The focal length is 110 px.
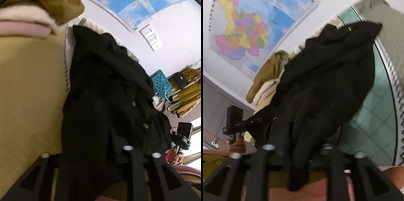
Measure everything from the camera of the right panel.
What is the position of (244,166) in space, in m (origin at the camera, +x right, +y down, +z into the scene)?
(-0.045, 0.051, 0.066)

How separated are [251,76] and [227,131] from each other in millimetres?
774

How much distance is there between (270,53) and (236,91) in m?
1.067

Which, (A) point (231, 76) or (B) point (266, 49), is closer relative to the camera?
(B) point (266, 49)

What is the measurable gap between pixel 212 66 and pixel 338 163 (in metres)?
1.649

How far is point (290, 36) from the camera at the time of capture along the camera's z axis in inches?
21.83

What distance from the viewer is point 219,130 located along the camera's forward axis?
129.1 centimetres

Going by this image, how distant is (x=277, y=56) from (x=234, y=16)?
44.0 cm

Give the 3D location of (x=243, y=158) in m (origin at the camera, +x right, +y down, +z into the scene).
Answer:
(-0.047, 0.046, 0.070)

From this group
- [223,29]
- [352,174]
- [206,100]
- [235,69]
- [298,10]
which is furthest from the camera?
[206,100]

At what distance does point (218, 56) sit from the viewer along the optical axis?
0.857 meters

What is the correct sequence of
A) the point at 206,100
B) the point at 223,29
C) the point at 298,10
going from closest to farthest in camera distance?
the point at 298,10 < the point at 223,29 < the point at 206,100

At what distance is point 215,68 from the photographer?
3.554 ft

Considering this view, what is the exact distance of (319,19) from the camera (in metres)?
0.425

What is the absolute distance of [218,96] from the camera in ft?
4.414

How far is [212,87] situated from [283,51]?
143.6 cm

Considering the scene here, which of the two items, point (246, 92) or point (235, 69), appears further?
point (246, 92)

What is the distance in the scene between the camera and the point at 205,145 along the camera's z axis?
42.21 inches

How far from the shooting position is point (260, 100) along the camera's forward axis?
0.720 m

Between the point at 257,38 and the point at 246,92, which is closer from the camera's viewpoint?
the point at 257,38

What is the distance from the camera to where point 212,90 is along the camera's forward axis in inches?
50.66

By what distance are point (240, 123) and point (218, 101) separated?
4.711 feet

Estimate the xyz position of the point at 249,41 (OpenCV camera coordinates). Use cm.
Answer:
(-37.4, -42.2, 64.2)
